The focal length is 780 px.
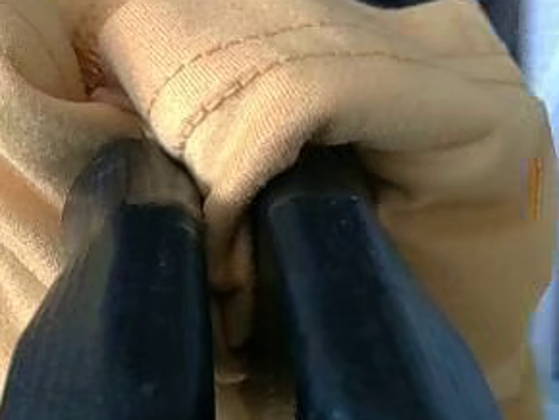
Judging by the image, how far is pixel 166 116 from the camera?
0.255ft

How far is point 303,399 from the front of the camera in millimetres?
64

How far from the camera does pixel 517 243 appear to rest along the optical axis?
10.6 cm

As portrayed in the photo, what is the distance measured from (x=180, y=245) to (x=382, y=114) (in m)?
0.027

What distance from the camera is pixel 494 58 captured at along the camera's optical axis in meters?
0.102

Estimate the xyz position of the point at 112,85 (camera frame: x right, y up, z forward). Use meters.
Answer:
(-0.019, 0.015, 0.090)

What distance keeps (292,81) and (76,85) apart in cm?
3.1

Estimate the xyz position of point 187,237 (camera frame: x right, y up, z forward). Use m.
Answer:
(-0.008, -0.002, 0.067)

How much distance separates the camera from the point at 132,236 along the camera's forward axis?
65mm

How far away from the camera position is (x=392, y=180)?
0.090 meters

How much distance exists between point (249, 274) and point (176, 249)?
0.015 metres

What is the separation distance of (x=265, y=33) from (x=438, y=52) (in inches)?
0.94

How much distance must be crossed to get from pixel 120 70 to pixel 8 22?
0.044ft

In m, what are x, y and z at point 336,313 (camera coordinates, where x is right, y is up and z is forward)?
(0.004, -0.008, 0.064)

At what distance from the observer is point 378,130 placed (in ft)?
0.266

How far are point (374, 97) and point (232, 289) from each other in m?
0.024

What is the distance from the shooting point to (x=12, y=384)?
0.062 metres

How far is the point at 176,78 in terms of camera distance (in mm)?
78
